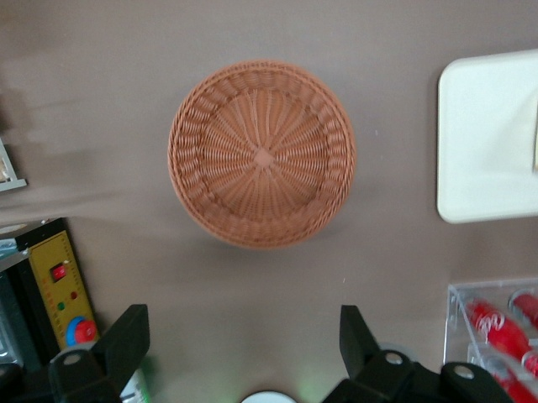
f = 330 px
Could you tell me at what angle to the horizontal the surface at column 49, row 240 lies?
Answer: Around 89 degrees.
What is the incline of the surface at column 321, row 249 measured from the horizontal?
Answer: Around 0 degrees.
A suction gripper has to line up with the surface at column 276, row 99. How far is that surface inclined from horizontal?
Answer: Around 3 degrees.
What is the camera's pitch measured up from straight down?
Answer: Around 14 degrees.
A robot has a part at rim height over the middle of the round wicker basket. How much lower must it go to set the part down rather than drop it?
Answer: Around 46 mm.
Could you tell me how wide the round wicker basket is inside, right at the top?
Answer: Around 273 mm.
